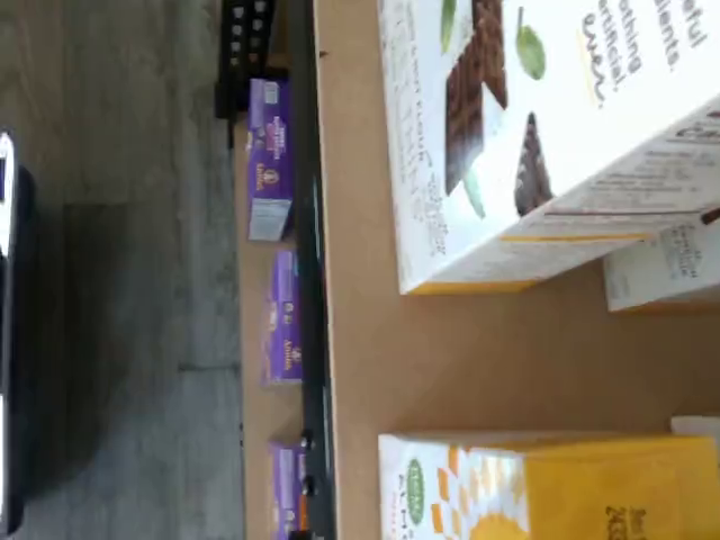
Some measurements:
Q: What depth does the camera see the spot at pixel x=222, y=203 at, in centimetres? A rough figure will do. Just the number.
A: 101
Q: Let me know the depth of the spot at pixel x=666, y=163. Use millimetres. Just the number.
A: 135
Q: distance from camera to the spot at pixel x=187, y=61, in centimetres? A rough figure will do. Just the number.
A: 104
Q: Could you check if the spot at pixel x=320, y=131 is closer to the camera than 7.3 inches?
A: No
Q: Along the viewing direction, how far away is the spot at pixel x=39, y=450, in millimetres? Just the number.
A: 889
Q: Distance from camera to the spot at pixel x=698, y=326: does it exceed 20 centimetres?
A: Yes
